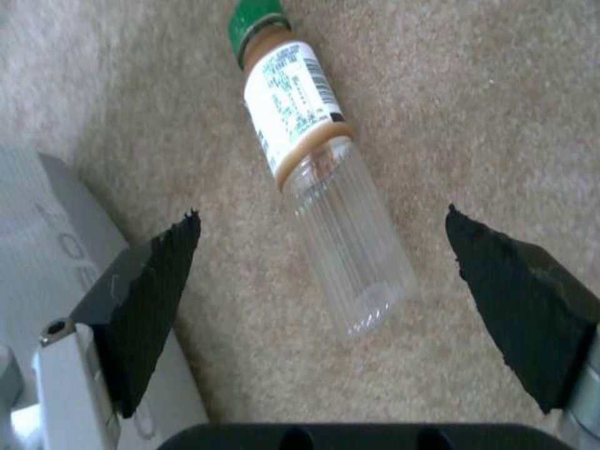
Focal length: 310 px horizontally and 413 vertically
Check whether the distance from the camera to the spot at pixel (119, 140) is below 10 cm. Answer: No
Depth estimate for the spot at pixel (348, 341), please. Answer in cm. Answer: 22 cm
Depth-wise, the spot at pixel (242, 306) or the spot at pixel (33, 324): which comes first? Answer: The spot at pixel (33, 324)
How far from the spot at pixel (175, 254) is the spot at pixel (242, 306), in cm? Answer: 15 cm
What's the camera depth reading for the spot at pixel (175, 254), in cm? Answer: 11 cm
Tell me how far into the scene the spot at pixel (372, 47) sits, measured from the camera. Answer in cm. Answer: 21 cm
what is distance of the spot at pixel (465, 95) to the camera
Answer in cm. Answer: 19 cm
